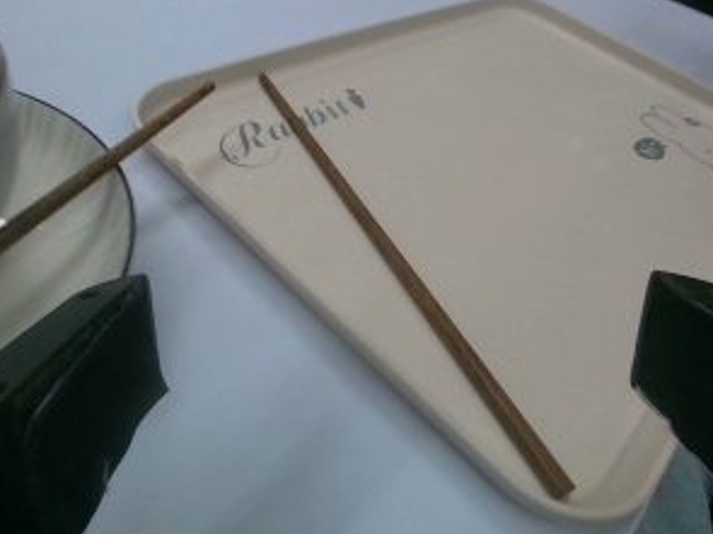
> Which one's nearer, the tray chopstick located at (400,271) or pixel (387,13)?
The tray chopstick located at (400,271), I think.
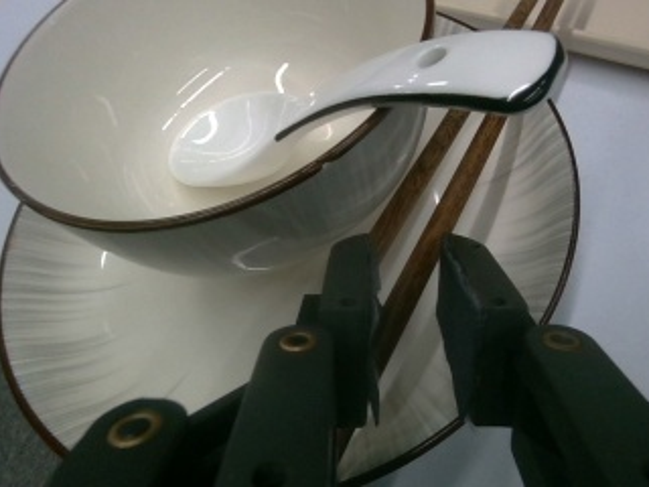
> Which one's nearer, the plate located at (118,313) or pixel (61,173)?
Pixel (61,173), I think.
